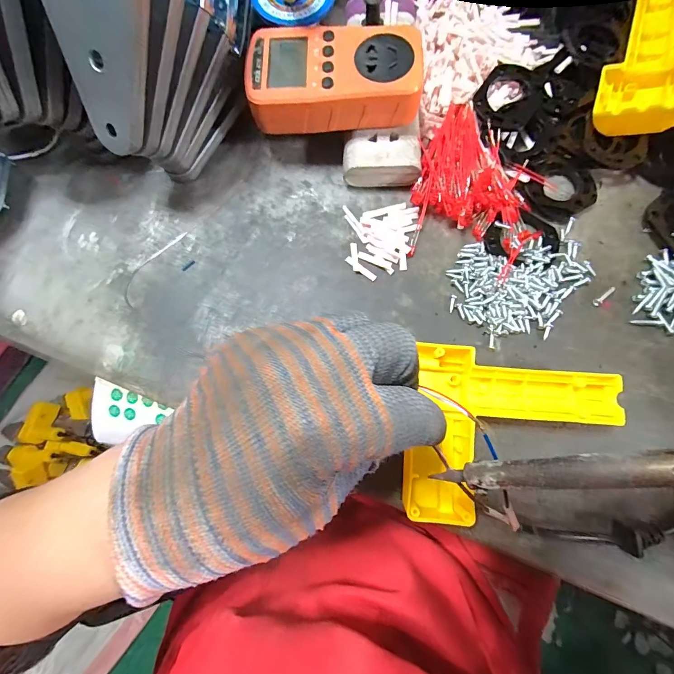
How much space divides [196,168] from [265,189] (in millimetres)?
60

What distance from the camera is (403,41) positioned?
0.789 ft

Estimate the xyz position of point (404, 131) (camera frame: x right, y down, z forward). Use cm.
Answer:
(5.4, -16.4, 26.8)

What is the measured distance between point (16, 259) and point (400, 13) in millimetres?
386

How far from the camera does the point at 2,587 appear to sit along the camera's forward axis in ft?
0.47

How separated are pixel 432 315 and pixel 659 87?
0.25 m

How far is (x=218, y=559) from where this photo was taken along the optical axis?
4.24 inches

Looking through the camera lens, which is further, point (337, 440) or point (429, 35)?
point (429, 35)

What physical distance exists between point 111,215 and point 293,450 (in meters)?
0.29

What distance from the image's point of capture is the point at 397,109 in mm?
245

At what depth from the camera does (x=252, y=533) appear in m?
0.10

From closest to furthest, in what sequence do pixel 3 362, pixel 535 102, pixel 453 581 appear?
pixel 535 102 < pixel 453 581 < pixel 3 362

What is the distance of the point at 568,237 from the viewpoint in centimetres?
27.6

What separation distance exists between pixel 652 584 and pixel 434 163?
0.33 metres

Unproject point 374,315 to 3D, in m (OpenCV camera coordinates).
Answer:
(0.030, -0.017, 0.267)

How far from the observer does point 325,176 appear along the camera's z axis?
0.29 meters

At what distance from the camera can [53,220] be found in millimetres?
288

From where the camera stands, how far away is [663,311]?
0.852 ft

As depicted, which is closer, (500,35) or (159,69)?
(159,69)

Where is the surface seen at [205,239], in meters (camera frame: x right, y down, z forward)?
(-0.112, -0.082, 0.283)

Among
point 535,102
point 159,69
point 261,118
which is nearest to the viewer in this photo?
point 159,69

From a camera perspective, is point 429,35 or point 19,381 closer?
point 429,35

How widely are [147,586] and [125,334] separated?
0.21 metres
